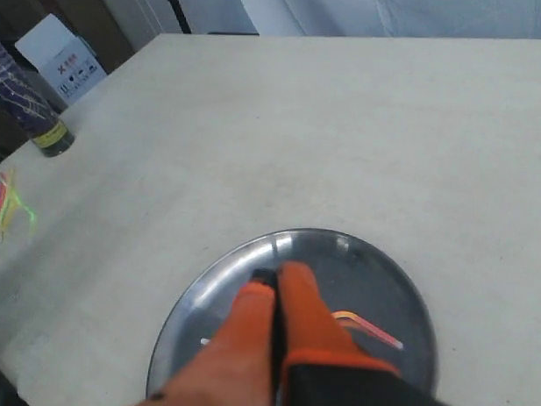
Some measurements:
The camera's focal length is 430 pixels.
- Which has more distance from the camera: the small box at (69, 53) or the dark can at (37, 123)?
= small box
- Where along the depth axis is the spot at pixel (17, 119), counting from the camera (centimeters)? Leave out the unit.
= 73.9
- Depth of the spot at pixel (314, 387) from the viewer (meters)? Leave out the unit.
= 0.067
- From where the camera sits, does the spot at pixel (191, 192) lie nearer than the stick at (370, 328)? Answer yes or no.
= no
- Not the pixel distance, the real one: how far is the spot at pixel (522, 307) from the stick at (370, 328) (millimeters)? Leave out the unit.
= 125
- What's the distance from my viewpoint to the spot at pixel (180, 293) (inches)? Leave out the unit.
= 19.6
